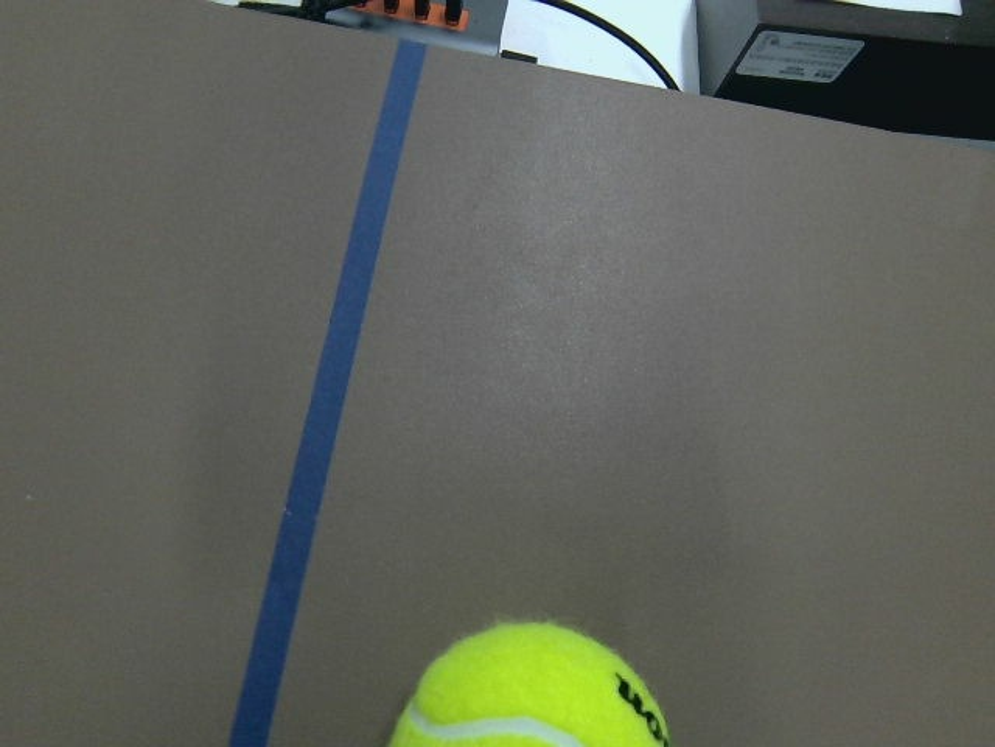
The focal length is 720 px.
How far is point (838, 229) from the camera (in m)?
0.25
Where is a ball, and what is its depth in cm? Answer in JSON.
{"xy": [499, 696], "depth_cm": 16.1}
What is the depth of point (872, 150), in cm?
26.0
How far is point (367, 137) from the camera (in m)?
0.24
